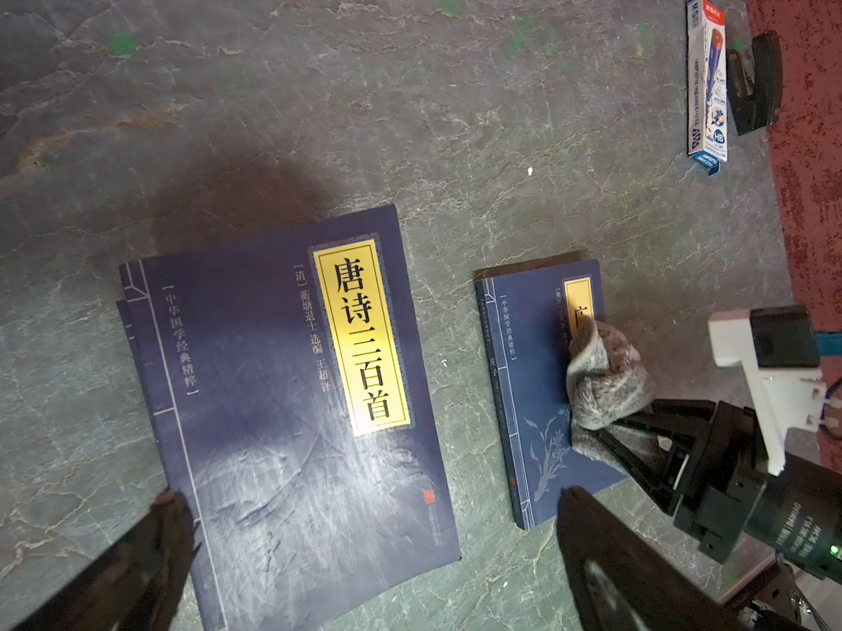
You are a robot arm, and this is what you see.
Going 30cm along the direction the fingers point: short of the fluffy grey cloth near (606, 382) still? No.
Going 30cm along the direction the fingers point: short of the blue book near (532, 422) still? No.
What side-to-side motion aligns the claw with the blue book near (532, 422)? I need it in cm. 12.5cm right.
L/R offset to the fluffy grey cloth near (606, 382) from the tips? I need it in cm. 17.3cm right.
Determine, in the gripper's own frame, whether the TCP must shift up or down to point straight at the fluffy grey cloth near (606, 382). Down.
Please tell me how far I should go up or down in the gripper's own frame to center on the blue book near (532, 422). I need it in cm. 12.9cm down.
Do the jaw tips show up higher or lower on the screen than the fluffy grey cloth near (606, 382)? Lower.
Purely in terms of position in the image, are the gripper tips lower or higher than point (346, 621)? Higher.
